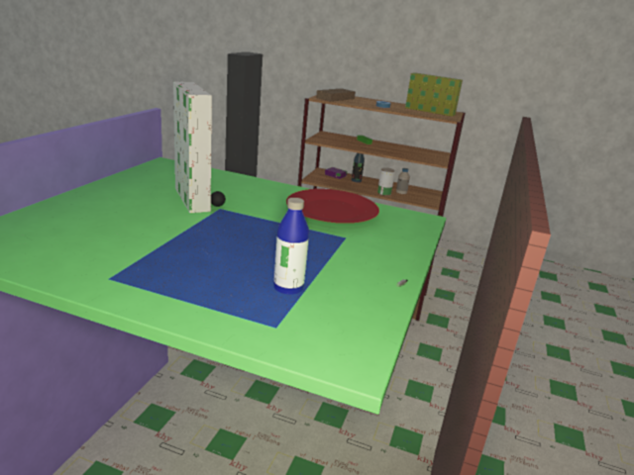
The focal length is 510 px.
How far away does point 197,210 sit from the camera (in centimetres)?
133.9

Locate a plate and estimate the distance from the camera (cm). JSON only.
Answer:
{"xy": [336, 206], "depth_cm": 147.1}

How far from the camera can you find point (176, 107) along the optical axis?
135.2cm

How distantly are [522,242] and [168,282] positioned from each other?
2.172 ft

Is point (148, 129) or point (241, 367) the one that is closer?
point (241, 367)

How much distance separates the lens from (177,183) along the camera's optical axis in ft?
4.735

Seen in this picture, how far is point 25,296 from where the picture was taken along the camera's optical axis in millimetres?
955

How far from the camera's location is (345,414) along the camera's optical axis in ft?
6.401

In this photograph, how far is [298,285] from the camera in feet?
3.313

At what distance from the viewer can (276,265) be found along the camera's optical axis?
1000mm

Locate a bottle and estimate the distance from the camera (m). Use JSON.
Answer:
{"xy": [291, 249], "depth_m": 0.969}

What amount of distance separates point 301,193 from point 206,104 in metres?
0.402

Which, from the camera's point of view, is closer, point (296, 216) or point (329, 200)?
point (296, 216)

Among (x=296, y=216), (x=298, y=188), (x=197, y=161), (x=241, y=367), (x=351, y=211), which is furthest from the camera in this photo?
(x=298, y=188)

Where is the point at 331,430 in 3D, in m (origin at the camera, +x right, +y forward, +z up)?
(0.052, 1.867, -0.707)

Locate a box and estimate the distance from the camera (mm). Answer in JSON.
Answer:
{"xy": [192, 145], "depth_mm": 1262}

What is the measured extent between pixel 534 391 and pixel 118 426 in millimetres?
1670

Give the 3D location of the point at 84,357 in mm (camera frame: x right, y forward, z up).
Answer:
(-732, 1612, -379)

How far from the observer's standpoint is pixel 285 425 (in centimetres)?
187.2

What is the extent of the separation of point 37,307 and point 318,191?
842 millimetres
